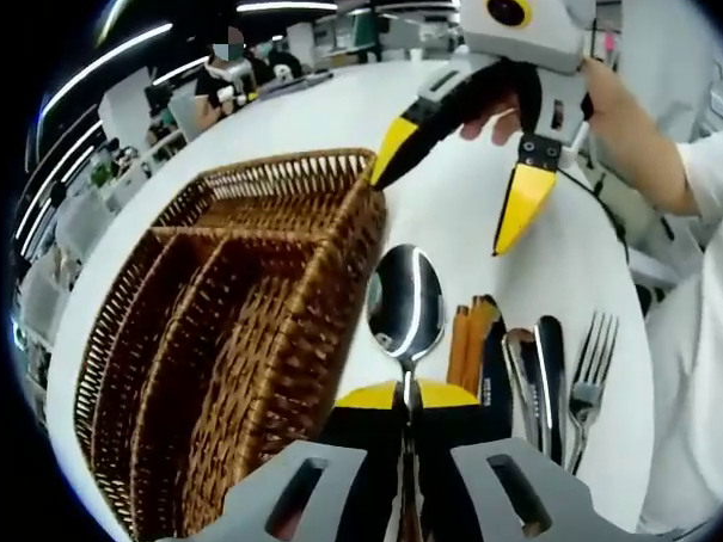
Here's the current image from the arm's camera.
<question>Find the distance between the fork @ (593, 362) and the camera. Answer in cm.</question>
<answer>Approximately 9.4 centimeters</answer>
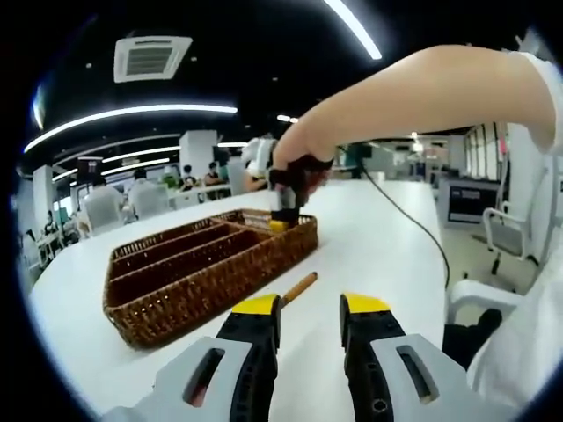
<question>Find the distance between pixel (189, 196) and the camera. Answer in cm.</question>
<answer>Approximately 219.9 centimeters</answer>
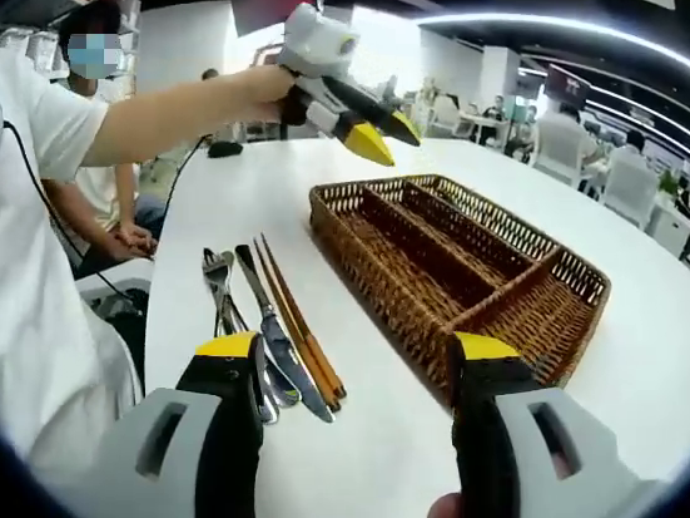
<question>Find the distance between pixel (363, 307) and the camera. Answer in cm.</question>
<answer>Approximately 25.1 centimeters</answer>
